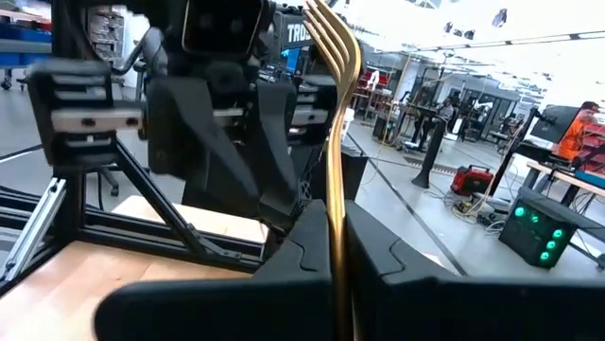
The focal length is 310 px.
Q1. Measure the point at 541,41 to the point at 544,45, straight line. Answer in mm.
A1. Roughly 89 millimetres.

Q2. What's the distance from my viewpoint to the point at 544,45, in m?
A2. Roughly 4.562 metres.

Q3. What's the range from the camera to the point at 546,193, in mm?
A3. Roughly 3212 millimetres.

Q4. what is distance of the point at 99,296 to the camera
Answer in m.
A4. Roughly 0.421 metres.

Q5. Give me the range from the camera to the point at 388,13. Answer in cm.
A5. Roughly 488.5 centimetres.

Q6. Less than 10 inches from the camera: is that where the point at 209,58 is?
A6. Yes.

